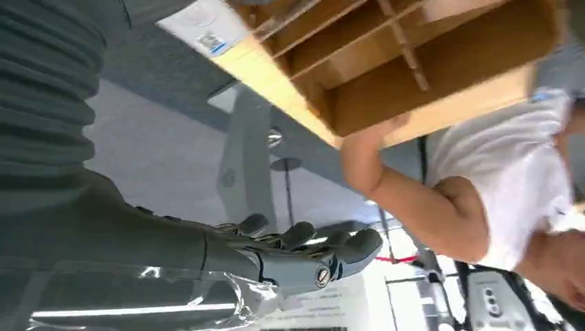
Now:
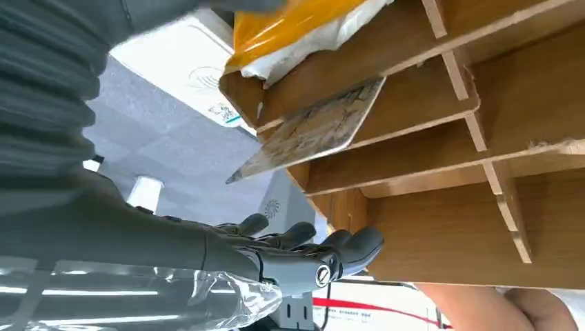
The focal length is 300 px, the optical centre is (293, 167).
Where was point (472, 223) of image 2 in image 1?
[394, 81]
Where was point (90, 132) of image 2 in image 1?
hidden
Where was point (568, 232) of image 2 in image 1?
[442, 68]
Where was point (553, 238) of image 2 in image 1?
[436, 74]
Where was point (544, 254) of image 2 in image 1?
[432, 83]
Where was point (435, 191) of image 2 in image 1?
[369, 71]
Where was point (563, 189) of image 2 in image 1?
[437, 47]
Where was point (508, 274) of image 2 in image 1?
[417, 101]
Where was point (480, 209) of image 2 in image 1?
[397, 72]
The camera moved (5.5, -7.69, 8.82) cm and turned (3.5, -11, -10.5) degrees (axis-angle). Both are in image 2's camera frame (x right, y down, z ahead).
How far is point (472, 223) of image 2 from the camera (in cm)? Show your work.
Same point in image 1: (394, 81)
Lens distortion: small
Without the rotation = (394, 81) rotated by (-3.5, 11, 10.5) degrees = (475, 120)
Parallax in y = 120 - 223 = -103 px
Pixels from centre = 120 - 167 = -47 px
Depth = (focal length × move down - pixels from centre × move ahead) / parallax = (300 × (-7.69) - (-47) × 8.82) / (-103) = (-2307 - (-414.54)) / (-103) = -1892.46 / (-103) = 18.4 cm
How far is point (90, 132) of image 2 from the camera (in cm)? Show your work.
Same point in image 1: hidden, so can't triangulate
Depth by eye ≈ 206.2 cm
